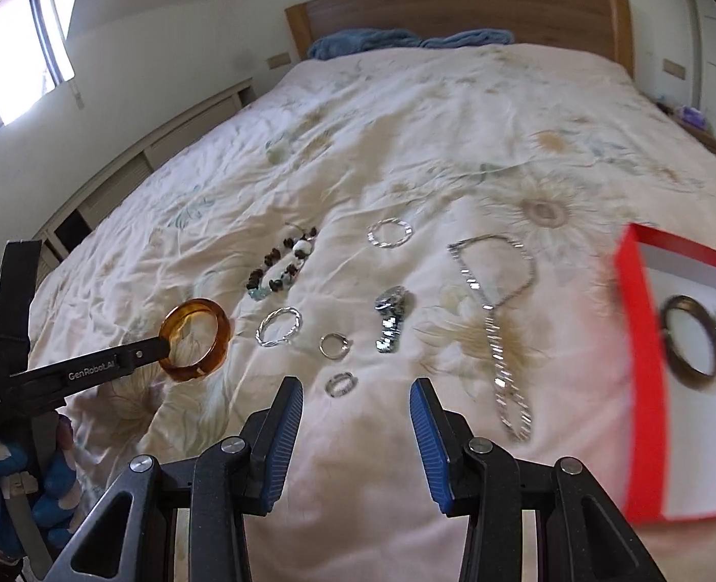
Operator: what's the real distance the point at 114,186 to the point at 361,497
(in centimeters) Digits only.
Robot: 162.4
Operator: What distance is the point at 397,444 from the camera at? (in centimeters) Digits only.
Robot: 16.0
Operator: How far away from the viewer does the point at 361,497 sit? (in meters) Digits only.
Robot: 0.142
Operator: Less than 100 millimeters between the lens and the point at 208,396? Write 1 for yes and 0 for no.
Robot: 0
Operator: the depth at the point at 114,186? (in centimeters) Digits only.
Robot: 110.2
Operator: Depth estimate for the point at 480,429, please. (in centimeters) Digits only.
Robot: 15.4
